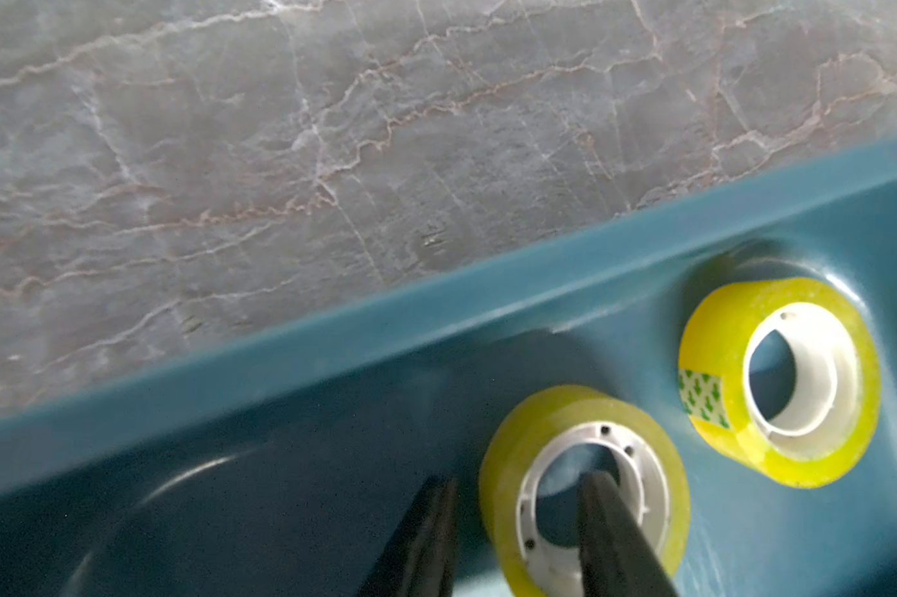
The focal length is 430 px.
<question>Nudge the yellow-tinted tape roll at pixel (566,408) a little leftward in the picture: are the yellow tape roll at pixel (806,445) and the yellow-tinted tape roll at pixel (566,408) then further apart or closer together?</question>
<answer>further apart</answer>
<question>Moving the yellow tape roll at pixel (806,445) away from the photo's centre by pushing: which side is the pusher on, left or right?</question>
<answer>left</answer>
